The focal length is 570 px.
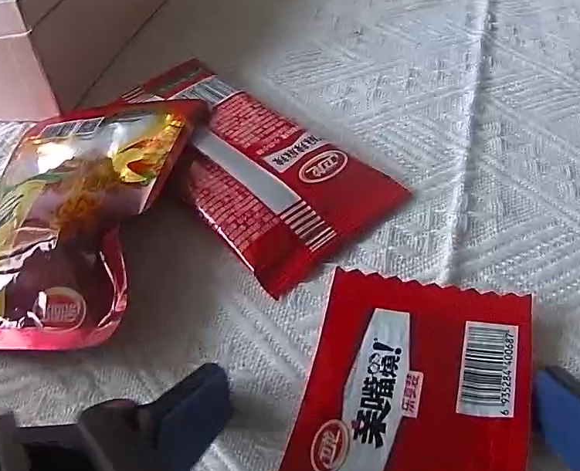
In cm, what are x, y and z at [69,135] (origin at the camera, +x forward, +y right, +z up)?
(23.2, -9.5, 4.2)

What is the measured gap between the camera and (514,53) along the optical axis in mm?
264

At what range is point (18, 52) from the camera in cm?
23.6

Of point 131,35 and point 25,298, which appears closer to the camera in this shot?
point 25,298

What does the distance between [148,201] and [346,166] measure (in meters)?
0.07

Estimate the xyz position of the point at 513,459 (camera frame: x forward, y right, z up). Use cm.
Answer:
(12.7, 5.4, -5.6)

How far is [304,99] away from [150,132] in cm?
7.2

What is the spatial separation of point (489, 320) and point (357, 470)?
0.06 metres

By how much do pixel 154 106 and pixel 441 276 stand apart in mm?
139

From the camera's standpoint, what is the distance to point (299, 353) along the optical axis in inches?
6.58

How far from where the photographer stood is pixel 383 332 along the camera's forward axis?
0.16 metres

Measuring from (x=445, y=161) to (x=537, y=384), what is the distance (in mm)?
102

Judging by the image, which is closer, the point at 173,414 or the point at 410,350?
the point at 173,414

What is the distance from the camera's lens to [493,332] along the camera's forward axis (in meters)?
0.15

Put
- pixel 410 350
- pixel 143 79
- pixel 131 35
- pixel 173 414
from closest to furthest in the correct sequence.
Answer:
1. pixel 173 414
2. pixel 410 350
3. pixel 143 79
4. pixel 131 35

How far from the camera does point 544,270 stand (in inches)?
6.90

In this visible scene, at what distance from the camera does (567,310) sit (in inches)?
6.47

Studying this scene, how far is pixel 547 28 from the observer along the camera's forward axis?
0.919 feet

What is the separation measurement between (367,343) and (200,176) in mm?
92

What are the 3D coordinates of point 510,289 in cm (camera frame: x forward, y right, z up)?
(17.2, 6.9, -1.7)

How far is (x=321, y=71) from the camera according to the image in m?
0.27

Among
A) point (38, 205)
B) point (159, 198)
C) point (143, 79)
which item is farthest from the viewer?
point (143, 79)

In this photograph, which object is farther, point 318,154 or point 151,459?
point 318,154
